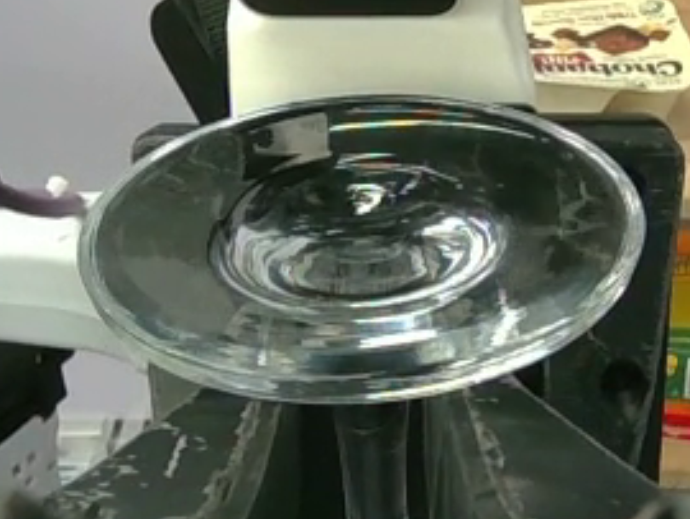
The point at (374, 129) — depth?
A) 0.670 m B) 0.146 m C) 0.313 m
B
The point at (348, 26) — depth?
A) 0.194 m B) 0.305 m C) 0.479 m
A
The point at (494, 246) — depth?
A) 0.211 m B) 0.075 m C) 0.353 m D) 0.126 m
D
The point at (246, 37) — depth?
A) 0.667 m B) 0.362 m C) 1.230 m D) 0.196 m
D
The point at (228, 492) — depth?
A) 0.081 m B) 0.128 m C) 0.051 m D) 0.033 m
A
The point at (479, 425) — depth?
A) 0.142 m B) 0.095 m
B
